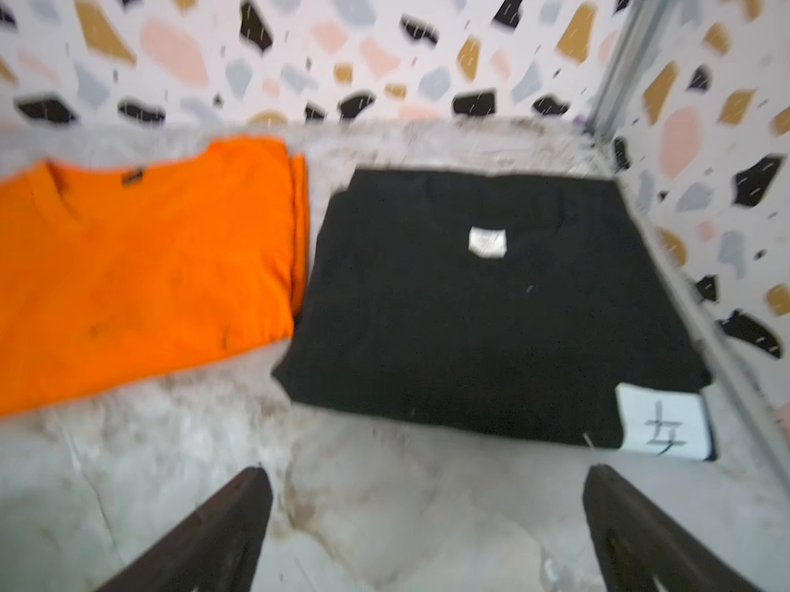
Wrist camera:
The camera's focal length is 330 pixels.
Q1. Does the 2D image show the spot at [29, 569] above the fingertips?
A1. no

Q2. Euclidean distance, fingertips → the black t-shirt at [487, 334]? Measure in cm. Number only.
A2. 13.7

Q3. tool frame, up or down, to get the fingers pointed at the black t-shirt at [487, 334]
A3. down

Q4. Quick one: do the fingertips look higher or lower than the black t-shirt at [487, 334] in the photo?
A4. lower

